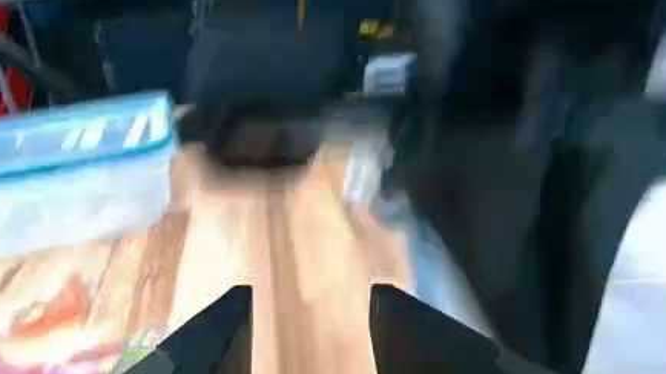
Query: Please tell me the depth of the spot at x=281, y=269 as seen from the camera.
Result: 364 millimeters.
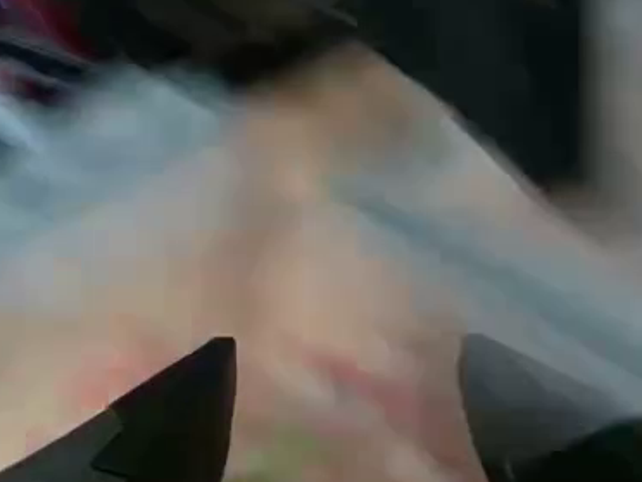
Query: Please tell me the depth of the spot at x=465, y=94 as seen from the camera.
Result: 166 millimeters.
